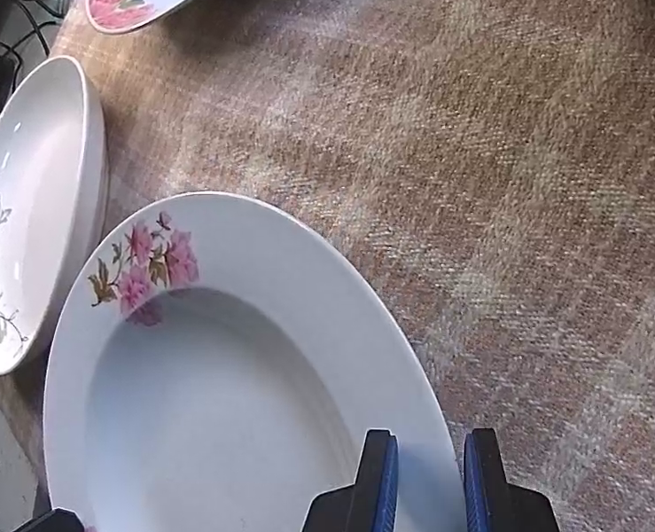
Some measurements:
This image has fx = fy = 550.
What's the length of the vector from the point at column 147, row 265 to the point at column 100, row 280, in cm? Just the number.
Answer: 3.0
What is the distance between the camera and the point at column 367, row 325, in cm? Just the number.
Answer: 13.5
How far back from the lens is the point at column 57, row 229, in cm? Just the number.
Answer: 28.6
